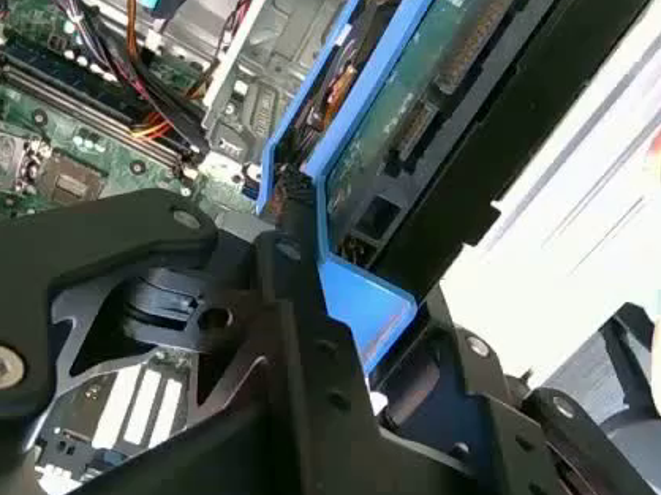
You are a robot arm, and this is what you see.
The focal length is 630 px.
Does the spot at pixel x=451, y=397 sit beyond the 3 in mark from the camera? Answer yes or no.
Yes
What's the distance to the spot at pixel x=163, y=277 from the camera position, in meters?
About 0.104 m
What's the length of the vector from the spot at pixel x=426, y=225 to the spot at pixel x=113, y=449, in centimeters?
About 39.6 cm
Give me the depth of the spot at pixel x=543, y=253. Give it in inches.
About 20.6 in
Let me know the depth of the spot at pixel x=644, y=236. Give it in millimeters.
About 519 mm
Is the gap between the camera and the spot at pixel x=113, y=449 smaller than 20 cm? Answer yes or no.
No
